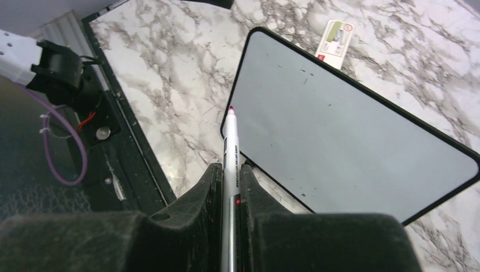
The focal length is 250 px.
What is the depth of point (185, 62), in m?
0.542
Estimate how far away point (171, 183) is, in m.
0.457
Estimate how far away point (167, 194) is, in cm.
45.2
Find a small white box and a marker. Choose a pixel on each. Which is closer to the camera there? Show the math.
Small white box: pixel (330, 53), depth ≈ 46.8 cm
Marker: pixel (228, 147), depth ≈ 15.4 cm
Comparison: 15.4 < 46.8
Closer to the camera: marker
